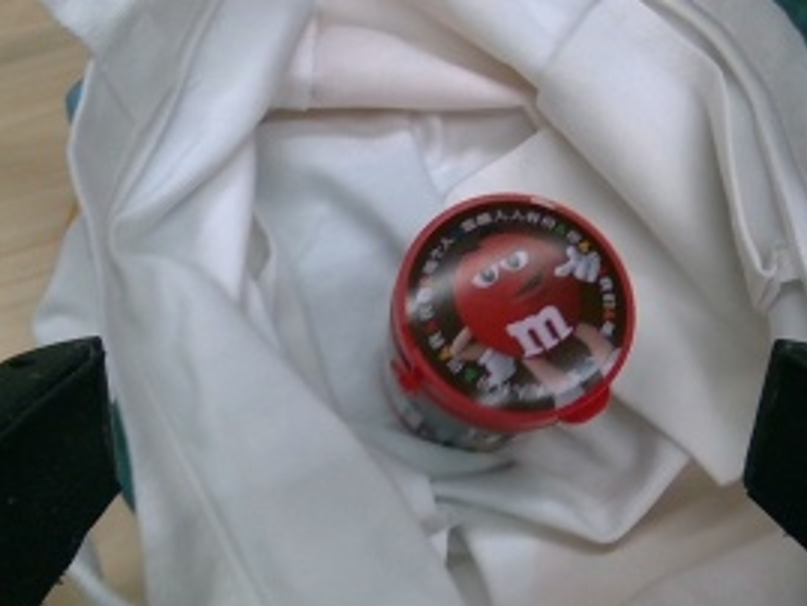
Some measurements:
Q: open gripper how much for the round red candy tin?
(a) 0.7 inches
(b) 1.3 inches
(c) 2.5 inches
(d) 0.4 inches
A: c
